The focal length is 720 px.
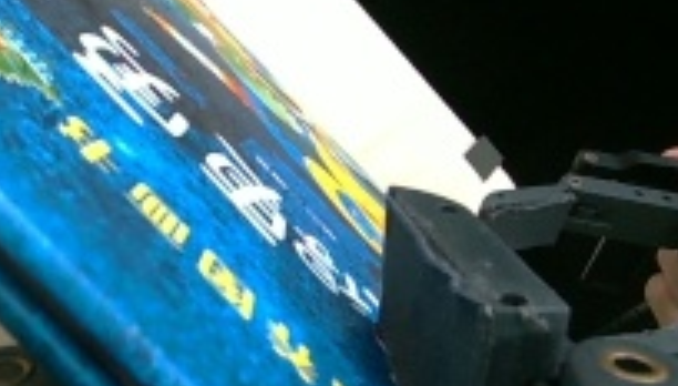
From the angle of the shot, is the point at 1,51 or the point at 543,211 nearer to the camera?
the point at 1,51

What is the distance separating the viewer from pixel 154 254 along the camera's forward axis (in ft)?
0.243

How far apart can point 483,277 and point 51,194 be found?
0.047 m

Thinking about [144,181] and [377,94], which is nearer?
[144,181]

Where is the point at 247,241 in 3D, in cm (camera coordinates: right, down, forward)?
(-1.3, 0.7, 10.0)

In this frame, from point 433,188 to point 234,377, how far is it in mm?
343

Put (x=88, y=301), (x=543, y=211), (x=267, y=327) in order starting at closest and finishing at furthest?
(x=88, y=301) < (x=267, y=327) < (x=543, y=211)

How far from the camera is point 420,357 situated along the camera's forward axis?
3.68 inches

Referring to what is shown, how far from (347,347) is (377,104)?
0.324m

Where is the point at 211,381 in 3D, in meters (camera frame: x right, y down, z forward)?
(-0.012, 0.017, 0.066)

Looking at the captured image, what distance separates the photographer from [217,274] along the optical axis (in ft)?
0.274

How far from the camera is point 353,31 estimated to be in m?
0.452

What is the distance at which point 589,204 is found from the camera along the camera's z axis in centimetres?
30.1

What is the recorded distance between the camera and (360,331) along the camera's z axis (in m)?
0.115

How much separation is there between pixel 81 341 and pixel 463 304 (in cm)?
4.1

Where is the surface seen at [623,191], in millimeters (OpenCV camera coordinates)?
(108, 0, 301)

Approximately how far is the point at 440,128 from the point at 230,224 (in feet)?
1.226

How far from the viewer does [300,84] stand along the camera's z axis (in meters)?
0.365

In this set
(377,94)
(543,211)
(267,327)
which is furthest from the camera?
(377,94)

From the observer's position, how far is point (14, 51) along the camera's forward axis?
0.267 feet

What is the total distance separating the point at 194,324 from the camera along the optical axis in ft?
0.233
